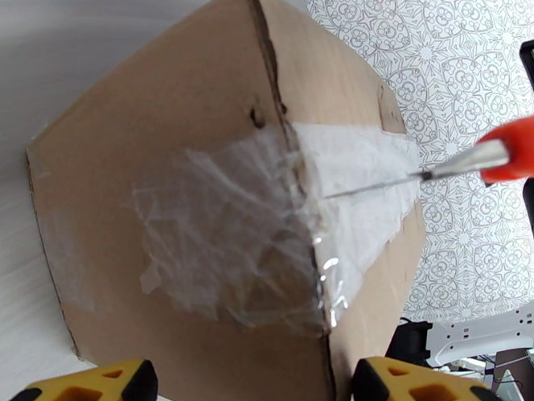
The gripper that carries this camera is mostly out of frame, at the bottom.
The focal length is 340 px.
<question>Robot, is the red-handled utility knife @ x=526, y=144 under 1.7 inches from your finger tips? Yes or no?</question>
<answer>no</answer>
